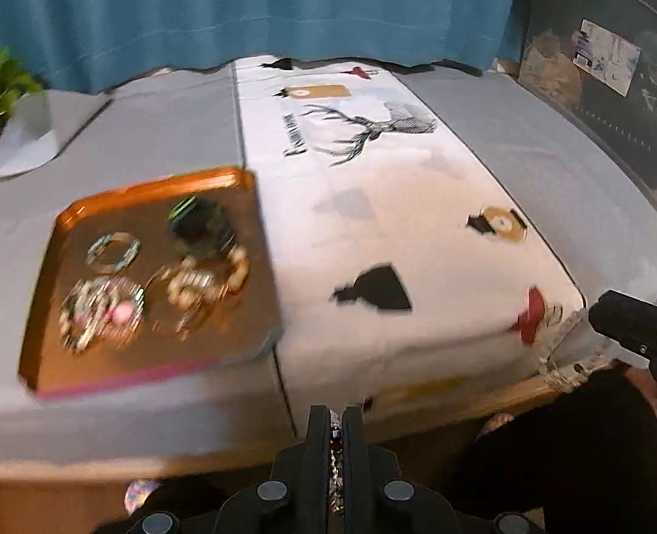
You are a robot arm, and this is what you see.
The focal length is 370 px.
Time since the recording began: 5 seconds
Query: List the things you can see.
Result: Tray, bracelets, printed cloth, grey table cover, blue curtain, green leaves, black gripper
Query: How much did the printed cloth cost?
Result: I can't tell its price from the photo.
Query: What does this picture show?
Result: A black gripper faces a table with a grey cover and a white printed cloth, where a shiny copper-coloured tray holds bracelets and other jewelry.
Query: Looking at this photo, what's the depth of the spot at (41,288)? A rough figure will do. Use a full sentence.
Result: From where the picture was taken, the spot at (41,288) is about 305 millimeters away.
Query: So how far away from us is the spot at (146,277) in this picture? A rough figure will do. Use a full sentence.
Result: Seen from the camera, the spot at (146,277) lies at a depth of 329 millimeters.
Query: how far away is the orange tray located at (49,273) from the camera in this shot
A rough figure will do. Use a full sentence.
Result: The distance between the lens and the orange tray located at (49,273) is 325 millimeters.
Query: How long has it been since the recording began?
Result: 5 seconds
Query: From this vantage point, how far off is the spot at (310,331)? A rough figure will do. Use a full sentence.
Result: Looking through the camera, the spot at (310,331) is about 296 millimeters away.
